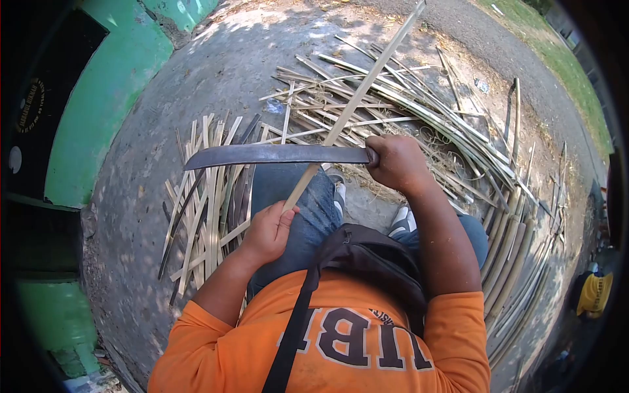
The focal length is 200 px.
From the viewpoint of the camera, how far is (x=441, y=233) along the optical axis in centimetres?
26.9

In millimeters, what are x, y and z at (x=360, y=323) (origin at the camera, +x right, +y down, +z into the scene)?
(68, 188, 260)

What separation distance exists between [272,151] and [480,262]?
0.46 m

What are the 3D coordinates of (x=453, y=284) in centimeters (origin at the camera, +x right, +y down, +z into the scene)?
(22.5, 13.7, 25.1)

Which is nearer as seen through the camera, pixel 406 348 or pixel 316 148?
pixel 406 348

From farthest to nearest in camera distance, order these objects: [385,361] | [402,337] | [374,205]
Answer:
[374,205] → [402,337] → [385,361]

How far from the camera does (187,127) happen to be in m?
0.84

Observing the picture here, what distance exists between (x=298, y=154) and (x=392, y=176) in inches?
6.05

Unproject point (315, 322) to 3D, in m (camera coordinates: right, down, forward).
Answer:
(0.000, 0.172, 0.246)

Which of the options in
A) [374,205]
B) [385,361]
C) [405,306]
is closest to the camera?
[385,361]

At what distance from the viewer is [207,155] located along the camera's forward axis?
0.25 metres

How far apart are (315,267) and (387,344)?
0.15 metres

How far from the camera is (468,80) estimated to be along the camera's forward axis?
0.77 m

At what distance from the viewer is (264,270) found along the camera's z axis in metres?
0.40

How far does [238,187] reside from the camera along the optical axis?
782 mm

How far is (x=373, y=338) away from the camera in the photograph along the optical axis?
225mm

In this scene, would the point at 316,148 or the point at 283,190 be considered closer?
the point at 316,148

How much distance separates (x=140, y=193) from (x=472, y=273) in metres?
1.33

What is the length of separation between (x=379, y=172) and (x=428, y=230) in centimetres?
12.6

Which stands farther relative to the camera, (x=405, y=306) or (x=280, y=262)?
(x=280, y=262)

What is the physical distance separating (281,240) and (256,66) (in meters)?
1.01

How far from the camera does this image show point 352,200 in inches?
30.33

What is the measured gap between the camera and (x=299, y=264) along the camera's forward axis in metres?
0.38
